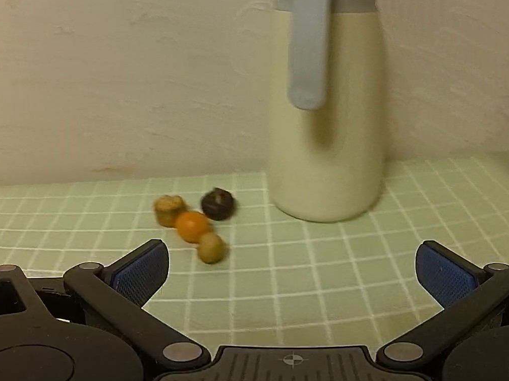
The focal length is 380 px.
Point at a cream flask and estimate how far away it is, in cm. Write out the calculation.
Location: (327, 127)
Endpoints: (270, 83), (387, 86)
Span in the image = √((387 − 270)² + (86 − 83)²) = 117 px
Real span ≈ 11.3 cm
Distance = focal length × real span / span in the image = 380 × 11.3 / 117 = 36.7 cm
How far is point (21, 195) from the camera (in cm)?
43.4
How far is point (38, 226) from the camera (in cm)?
37.9
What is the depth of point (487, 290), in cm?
7.6
